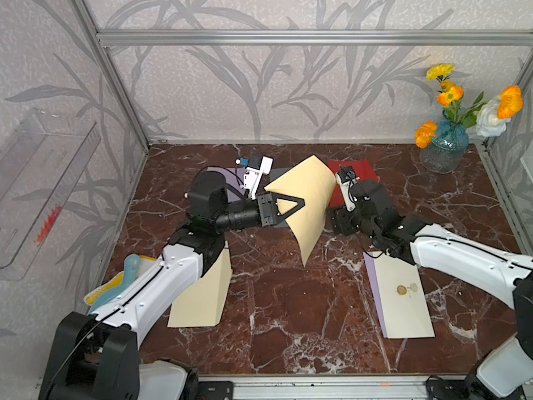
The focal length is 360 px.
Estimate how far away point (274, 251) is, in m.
0.975
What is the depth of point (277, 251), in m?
0.976
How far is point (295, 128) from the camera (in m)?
1.229
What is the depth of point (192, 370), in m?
0.661
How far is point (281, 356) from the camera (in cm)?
81.1
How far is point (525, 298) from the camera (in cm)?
44.4
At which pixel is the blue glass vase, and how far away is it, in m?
(447, 151), 1.075 m
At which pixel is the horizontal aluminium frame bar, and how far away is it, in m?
(103, 38), 0.950 m
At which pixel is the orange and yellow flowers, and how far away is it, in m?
(490, 118), 0.829 m
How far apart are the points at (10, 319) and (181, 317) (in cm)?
32.9
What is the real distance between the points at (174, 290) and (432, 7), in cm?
89.0
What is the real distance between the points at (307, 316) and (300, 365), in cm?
10.8
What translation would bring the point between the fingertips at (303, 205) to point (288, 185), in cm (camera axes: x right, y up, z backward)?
-3.1, 4.1, -0.3
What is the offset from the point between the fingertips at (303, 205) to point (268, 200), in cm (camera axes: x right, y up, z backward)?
-6.6, 1.4, 6.4
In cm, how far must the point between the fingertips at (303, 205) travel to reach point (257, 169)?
12.0
